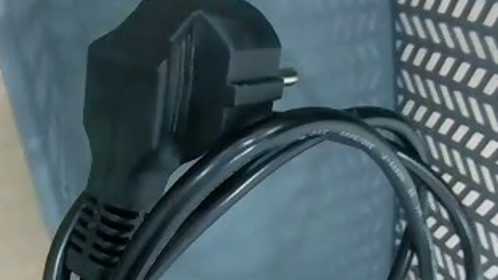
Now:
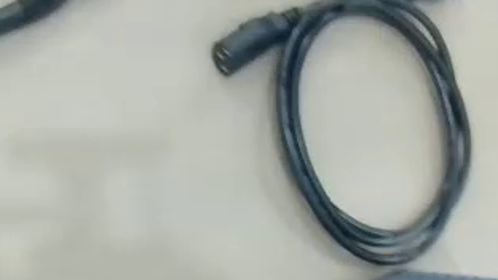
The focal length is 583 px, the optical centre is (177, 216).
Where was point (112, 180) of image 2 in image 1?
out of view
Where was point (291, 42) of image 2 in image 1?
out of view
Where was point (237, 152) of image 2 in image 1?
out of view
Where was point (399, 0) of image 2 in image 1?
out of view
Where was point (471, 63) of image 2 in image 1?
out of view
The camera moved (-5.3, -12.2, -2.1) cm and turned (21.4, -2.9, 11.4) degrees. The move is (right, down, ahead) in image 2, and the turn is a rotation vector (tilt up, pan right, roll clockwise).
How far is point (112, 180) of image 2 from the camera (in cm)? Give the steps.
Same point in image 1: out of view, so can't triangulate
Depth ~ 31.1 cm
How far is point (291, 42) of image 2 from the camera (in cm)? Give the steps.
Same point in image 1: out of view, so can't triangulate
Depth ~ 31.9 cm
